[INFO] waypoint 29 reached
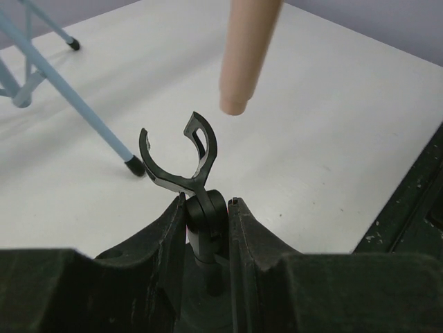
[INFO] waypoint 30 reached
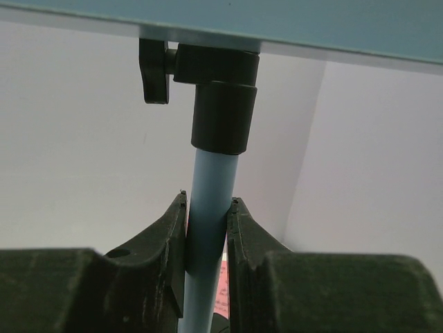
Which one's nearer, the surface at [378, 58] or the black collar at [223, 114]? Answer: The surface at [378, 58].
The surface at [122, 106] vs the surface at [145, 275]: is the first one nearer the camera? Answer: No.
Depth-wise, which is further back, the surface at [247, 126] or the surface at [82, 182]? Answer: The surface at [82, 182].
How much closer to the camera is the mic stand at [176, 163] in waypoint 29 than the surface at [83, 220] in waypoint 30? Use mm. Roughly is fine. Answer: 197 millimeters.
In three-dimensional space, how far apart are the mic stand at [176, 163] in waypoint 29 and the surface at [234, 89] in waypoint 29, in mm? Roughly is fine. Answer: 184 millimeters.
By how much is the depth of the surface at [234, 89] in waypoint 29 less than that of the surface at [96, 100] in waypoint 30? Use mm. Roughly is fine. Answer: 294 millimeters.
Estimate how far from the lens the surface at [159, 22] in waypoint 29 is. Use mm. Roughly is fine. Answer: 609 millimeters.
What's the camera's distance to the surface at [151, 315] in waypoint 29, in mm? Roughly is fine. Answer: 69 millimeters.
